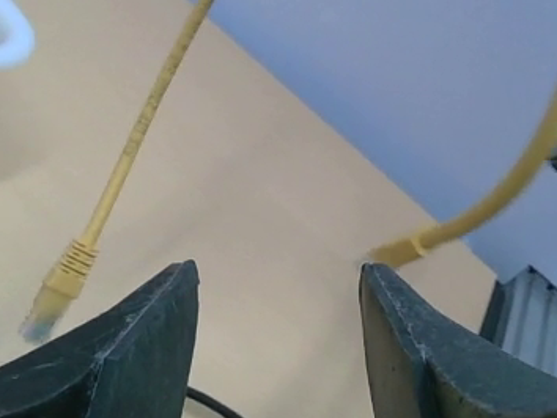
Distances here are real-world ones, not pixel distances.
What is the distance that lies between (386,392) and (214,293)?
339mm

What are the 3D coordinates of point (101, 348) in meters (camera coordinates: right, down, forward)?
(-0.026, 0.021, 0.093)

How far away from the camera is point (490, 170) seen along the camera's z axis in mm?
701

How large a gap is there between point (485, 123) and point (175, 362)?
2.048 ft

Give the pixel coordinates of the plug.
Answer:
(55, 293)

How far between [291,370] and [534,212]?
412 mm

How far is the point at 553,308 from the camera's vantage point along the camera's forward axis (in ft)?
2.31

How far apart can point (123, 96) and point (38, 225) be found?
0.607ft

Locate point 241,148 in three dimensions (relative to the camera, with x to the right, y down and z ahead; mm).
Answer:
(-35, -58, 592)

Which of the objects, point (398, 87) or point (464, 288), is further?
point (398, 87)

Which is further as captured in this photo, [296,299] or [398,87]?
[398,87]

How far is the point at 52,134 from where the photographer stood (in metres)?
0.46

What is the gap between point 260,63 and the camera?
0.78 m

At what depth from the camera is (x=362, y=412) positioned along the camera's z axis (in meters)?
0.44

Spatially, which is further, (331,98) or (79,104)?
(331,98)

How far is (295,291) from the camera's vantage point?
489mm

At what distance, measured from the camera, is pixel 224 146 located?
0.58 meters

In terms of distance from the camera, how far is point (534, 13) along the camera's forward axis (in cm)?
62.1
